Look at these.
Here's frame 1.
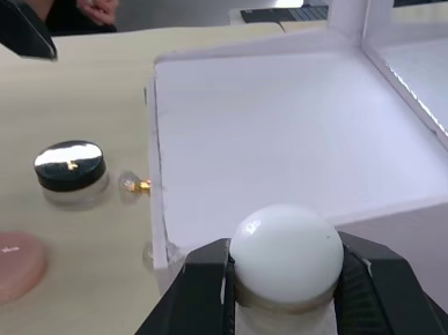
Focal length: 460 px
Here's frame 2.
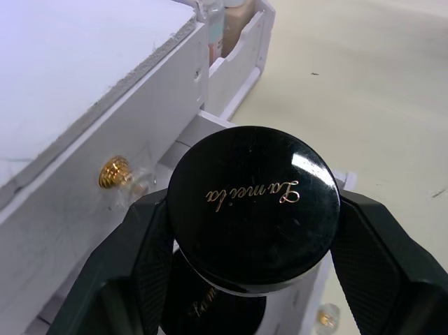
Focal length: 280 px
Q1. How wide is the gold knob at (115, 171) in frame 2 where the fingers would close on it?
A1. 1.4cm

